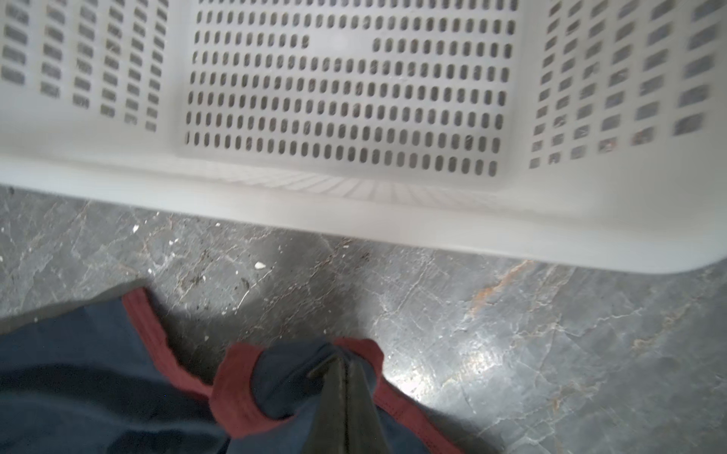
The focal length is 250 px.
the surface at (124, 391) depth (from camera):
22 cm
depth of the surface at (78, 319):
22 cm
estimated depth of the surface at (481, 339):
19 cm
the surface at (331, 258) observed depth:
21 cm
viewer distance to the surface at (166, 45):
20 cm
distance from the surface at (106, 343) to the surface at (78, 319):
3 cm
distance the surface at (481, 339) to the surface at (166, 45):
33 cm
